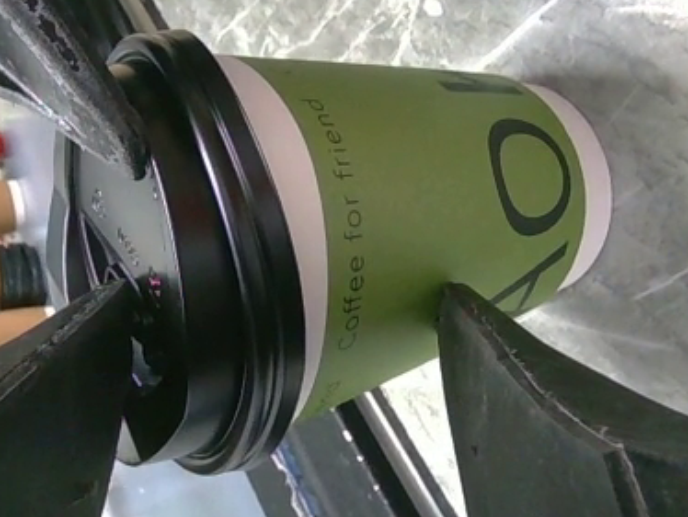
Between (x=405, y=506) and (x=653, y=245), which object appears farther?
(x=405, y=506)

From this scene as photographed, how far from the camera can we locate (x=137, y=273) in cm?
13.3

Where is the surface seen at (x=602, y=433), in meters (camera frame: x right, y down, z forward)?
(0.026, 0.018, 0.075)

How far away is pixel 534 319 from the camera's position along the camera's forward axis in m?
0.216

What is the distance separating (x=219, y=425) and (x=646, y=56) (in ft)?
0.417

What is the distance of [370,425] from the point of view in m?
0.309

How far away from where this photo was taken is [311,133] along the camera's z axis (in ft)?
0.418

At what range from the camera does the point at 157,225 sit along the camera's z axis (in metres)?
0.120

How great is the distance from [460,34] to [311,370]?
5.12 inches

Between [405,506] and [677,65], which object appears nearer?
[677,65]

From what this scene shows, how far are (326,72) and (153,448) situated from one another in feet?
0.259

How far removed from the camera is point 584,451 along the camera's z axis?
0.237ft

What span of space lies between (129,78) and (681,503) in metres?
0.108

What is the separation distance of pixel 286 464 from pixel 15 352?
0.912 ft

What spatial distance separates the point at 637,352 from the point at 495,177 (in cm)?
7.0

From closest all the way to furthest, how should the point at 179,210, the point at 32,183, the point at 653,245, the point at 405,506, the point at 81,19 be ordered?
the point at 179,210 < the point at 653,245 < the point at 405,506 < the point at 81,19 < the point at 32,183

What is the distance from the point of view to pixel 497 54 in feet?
0.675

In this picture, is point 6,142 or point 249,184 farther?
point 6,142

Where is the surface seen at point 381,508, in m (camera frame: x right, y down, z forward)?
(0.015, 0.103, 0.306)

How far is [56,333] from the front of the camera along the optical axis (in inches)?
4.33

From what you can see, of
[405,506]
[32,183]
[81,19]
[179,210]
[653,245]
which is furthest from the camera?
[32,183]

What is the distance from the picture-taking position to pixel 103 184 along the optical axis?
0.140 metres

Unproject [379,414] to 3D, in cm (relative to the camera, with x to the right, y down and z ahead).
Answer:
(1.4, 6.3, 29.9)
